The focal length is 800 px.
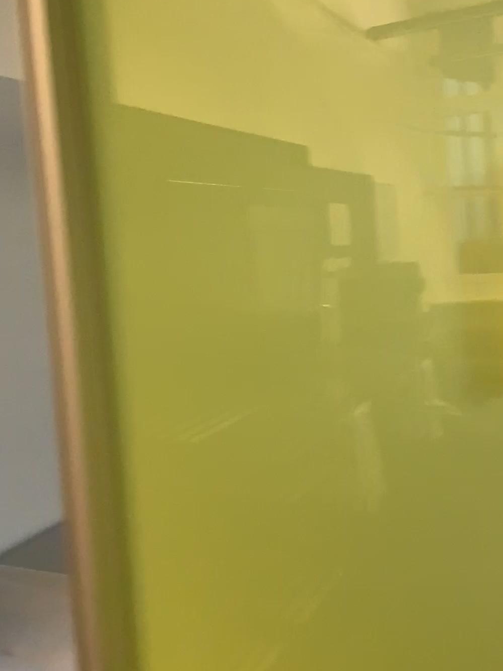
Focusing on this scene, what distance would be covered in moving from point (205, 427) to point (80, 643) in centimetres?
33

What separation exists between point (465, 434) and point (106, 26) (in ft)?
2.06

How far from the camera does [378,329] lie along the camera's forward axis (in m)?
0.86

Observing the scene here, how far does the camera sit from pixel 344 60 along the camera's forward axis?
32.9 inches

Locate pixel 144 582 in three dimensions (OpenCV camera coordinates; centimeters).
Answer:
(-13, 31, 103)

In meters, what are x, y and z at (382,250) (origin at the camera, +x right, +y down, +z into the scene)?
(0.14, -0.09, 0.84)

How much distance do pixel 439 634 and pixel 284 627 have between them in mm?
177

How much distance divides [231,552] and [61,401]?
0.92 ft

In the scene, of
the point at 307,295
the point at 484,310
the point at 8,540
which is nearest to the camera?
the point at 484,310

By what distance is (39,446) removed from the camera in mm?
2279

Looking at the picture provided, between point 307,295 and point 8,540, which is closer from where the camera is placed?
point 307,295

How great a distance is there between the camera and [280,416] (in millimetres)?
924

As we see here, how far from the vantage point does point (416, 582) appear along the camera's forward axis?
879 mm

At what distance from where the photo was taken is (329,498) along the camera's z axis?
35.9 inches

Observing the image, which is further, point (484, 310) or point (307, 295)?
point (307, 295)

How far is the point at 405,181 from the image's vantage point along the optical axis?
32.5 inches

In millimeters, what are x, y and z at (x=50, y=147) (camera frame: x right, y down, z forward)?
(-237, -220, 931)

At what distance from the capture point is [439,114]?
800mm

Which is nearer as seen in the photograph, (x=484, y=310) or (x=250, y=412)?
(x=484, y=310)

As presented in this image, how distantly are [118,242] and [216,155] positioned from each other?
169mm

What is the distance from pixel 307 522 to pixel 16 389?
4.98ft

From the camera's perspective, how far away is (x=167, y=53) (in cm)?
93

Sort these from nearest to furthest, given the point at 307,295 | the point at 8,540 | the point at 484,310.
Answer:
the point at 484,310 < the point at 307,295 < the point at 8,540
